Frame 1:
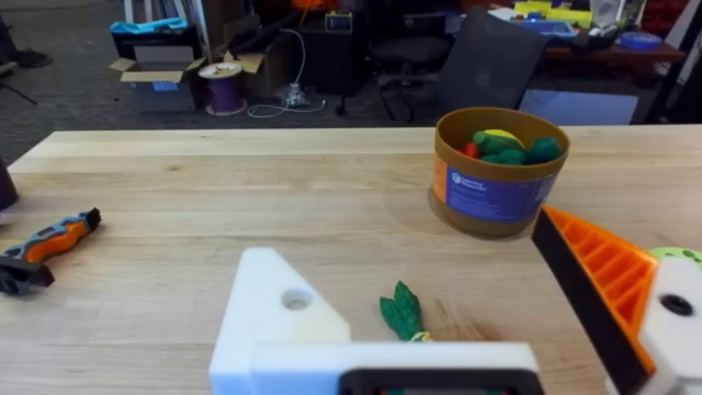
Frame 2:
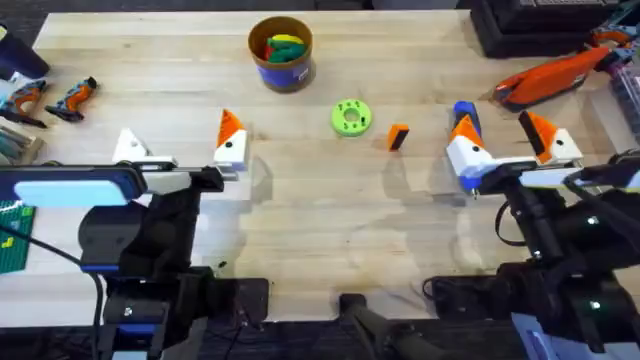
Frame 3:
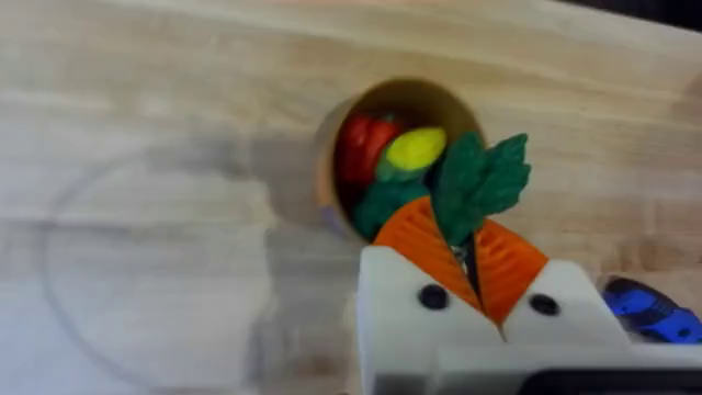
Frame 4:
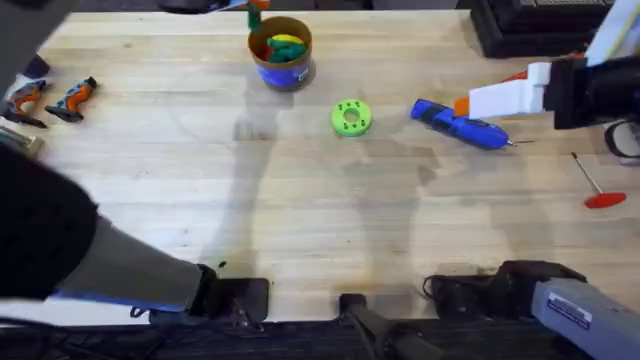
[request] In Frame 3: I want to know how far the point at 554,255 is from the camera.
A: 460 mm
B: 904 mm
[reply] A
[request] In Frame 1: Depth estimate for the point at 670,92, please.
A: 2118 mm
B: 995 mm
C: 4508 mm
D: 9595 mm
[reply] A
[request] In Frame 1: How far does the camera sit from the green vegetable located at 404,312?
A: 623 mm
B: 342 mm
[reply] B
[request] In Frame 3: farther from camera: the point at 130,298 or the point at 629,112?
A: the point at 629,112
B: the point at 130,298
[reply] A
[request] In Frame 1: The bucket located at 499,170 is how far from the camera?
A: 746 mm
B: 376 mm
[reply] B
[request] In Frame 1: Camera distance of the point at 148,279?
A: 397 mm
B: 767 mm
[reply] A
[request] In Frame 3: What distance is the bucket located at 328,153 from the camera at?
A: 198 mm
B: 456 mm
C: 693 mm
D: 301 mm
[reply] D
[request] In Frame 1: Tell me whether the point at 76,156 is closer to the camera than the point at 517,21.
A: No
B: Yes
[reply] B
